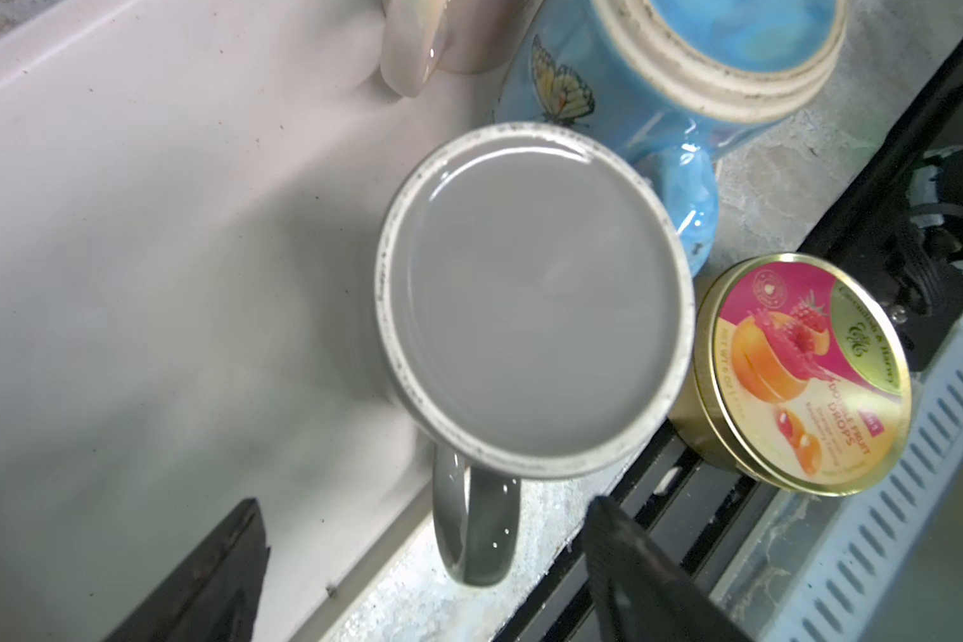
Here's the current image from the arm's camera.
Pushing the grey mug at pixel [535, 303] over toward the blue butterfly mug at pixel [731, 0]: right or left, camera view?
right

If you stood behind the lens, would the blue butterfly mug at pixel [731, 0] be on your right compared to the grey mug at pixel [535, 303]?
yes

